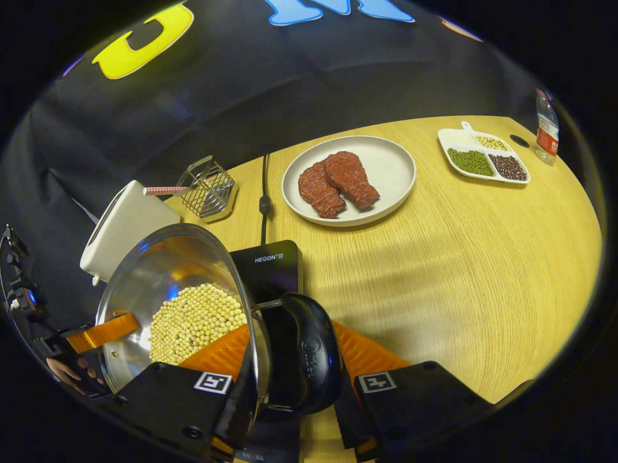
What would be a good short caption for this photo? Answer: Robot gripper at a cooking table
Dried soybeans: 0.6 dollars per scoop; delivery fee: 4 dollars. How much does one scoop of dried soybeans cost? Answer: One scoop of dried soybeans costs 0.6 dollars.
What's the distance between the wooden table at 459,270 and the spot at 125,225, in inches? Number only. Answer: 19.7
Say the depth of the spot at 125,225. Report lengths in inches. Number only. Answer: 10.3
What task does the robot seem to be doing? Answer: Handling a pot of beans
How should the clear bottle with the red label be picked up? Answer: Grip it gently around its body and keep it upright so it doesn't get crushed or tip over.
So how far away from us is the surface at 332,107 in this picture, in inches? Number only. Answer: 14.6
